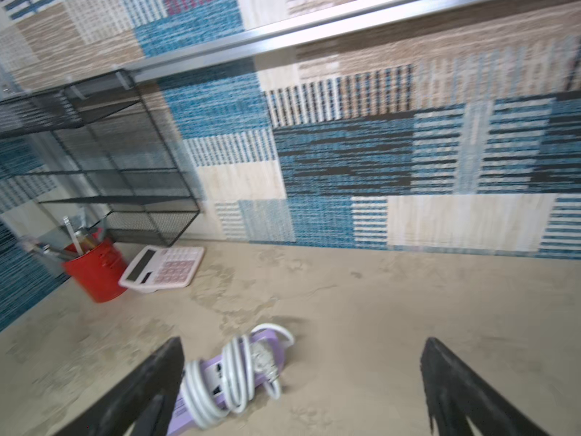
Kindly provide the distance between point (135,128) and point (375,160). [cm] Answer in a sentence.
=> A straight line from point (135,128) to point (375,160) would be 52.4 centimetres long.
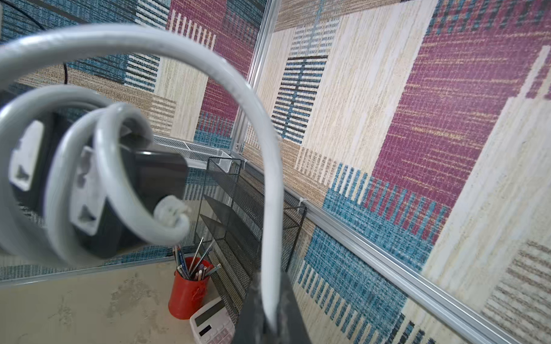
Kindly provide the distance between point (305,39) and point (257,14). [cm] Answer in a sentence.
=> A straight line from point (305,39) to point (257,14) would be 23.7 centimetres long.
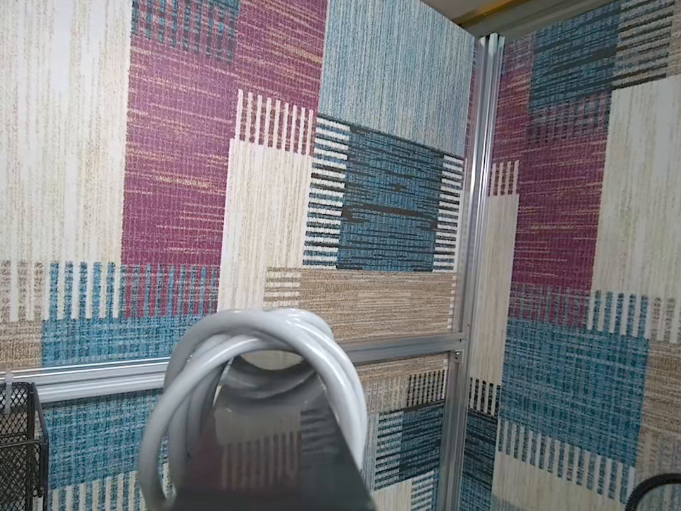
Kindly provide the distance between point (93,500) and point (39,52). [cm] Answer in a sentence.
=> A straight line from point (93,500) to point (39,52) would be 44.7 centimetres long.
